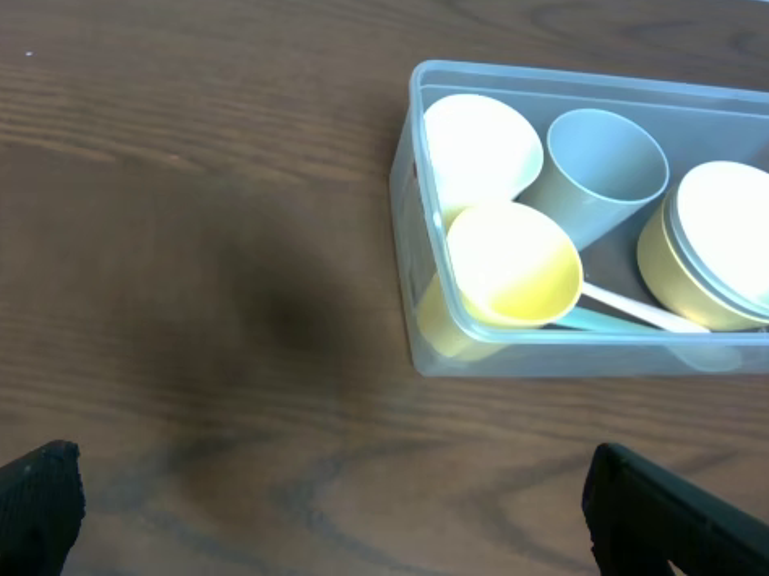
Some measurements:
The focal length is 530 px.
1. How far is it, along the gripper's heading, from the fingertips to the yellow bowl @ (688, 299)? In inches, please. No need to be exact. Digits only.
10
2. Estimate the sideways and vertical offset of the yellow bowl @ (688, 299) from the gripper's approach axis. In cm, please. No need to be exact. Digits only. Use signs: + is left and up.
(-24, -9)
